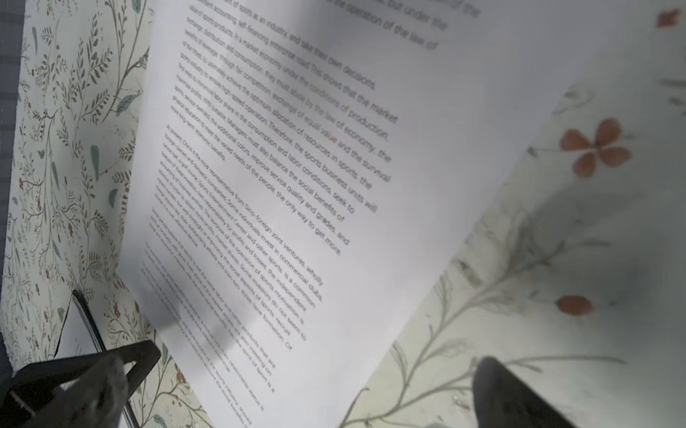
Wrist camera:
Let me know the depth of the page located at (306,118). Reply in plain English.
Close to 14.9 cm.
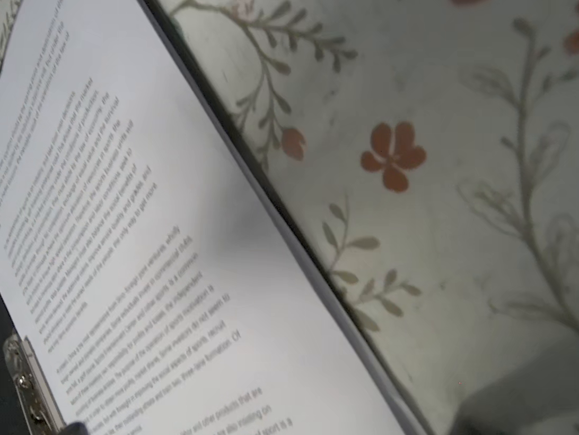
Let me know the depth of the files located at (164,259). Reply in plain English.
Close to 15.0 cm.
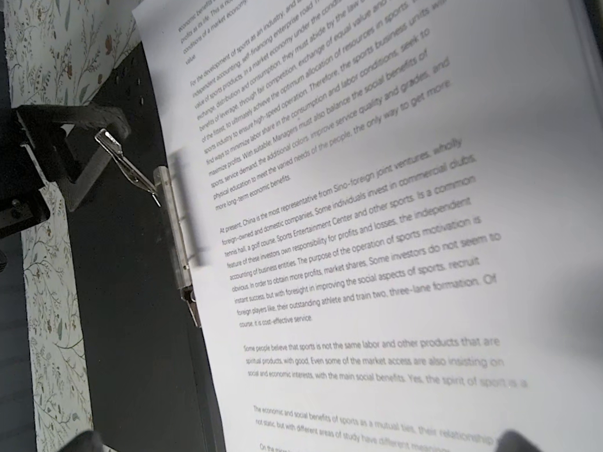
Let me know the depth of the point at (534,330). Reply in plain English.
Close to 12.6 cm.
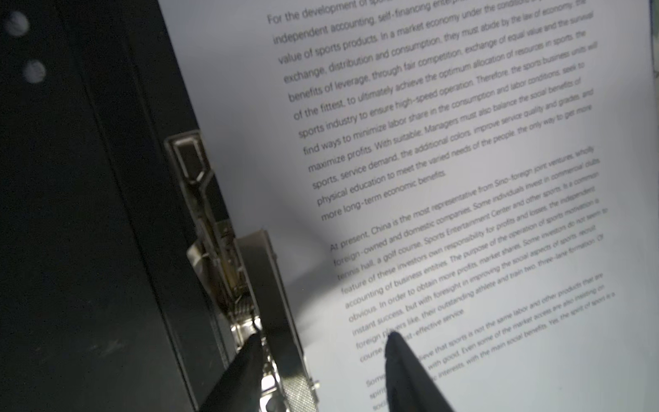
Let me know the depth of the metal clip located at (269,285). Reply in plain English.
Close to 9.3 cm.
